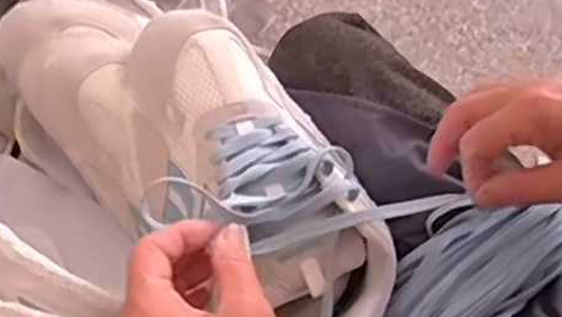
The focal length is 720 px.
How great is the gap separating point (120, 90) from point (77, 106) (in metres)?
0.029

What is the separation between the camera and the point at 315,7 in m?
1.143

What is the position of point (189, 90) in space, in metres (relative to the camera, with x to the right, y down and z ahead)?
(-0.054, -0.040, 0.434)

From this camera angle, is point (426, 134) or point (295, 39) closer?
point (426, 134)

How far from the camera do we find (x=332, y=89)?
0.503 meters

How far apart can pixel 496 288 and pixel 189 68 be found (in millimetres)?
228

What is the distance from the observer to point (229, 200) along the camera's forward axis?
0.410m

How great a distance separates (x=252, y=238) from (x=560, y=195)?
16.9 cm

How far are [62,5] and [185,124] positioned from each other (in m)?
0.136

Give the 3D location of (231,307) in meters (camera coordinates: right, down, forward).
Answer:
(-0.023, 0.070, 0.337)

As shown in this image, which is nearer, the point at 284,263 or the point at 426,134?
the point at 284,263

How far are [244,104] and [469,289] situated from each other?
17.7 cm

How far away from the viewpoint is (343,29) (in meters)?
0.536

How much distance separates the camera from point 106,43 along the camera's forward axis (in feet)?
1.531

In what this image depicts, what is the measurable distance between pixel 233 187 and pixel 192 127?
4.6 centimetres

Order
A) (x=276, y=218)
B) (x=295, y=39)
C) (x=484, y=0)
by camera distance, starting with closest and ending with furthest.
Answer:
(x=276, y=218) → (x=295, y=39) → (x=484, y=0)

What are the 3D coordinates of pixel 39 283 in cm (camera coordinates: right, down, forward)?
(-12.6, 6.5, 38.1)

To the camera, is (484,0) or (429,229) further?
(484,0)

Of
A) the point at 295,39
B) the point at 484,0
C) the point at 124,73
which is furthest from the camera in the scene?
the point at 484,0

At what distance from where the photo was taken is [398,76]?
0.510 m

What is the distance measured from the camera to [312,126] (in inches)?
19.48

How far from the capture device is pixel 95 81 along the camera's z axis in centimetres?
44.6

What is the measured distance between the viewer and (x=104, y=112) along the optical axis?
0.445m
